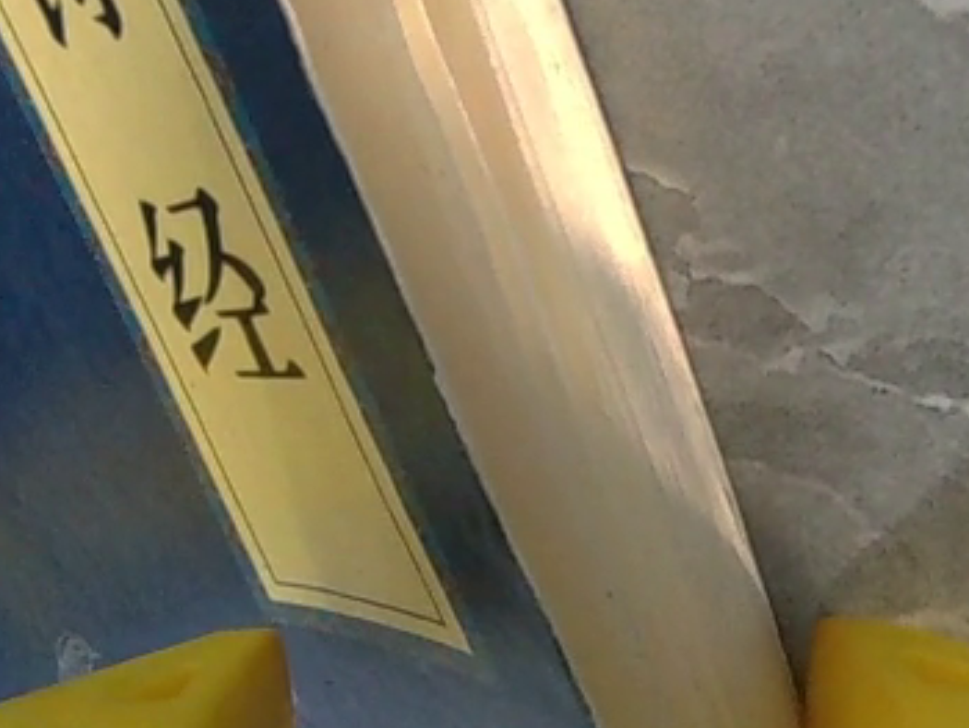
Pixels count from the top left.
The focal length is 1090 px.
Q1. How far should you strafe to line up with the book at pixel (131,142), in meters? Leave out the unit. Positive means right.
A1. -0.033

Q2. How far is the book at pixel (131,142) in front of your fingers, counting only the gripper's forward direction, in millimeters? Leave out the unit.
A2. 11

